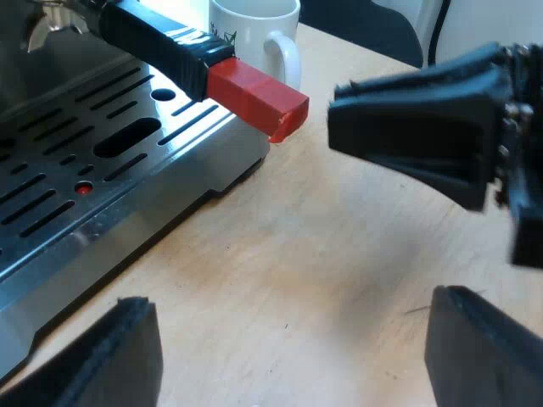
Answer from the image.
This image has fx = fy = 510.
From the camera's viewpoint, is the black wedge seen at (417, 128) closer in than the drip tray seen at (76, 161)?
[A] No [B] Yes

[B]

which is deeper the surface at (88, 358) or the white mug seen at (255, 34)
[A] the white mug seen at (255, 34) [B] the surface at (88, 358)

[A]

Estimate the real-world distance between the black wedge seen at (417, 128) and the white mug seen at (255, 34).
[A] 18 inches [B] 11 inches

[B]

